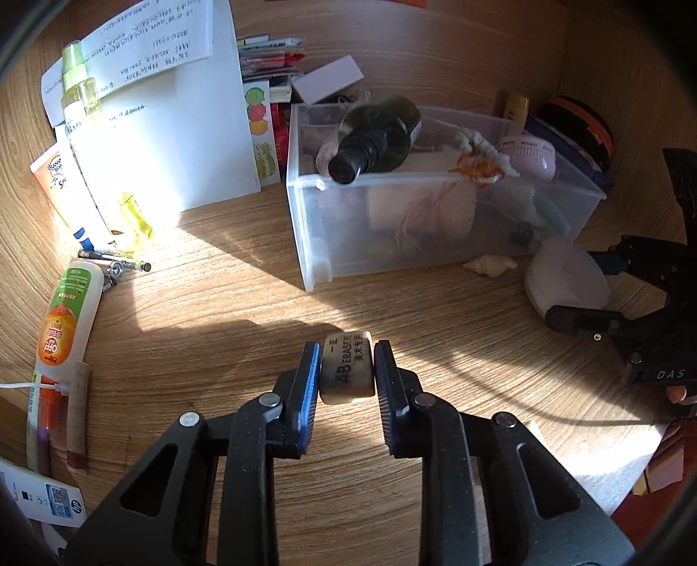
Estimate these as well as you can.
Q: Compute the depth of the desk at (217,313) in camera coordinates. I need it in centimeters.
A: 16.0
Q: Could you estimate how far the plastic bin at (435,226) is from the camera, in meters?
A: 0.155
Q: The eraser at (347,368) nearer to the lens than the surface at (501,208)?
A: Yes
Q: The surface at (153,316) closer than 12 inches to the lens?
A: Yes
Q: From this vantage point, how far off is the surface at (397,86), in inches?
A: 11.8
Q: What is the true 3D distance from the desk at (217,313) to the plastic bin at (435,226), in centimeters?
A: 15.0
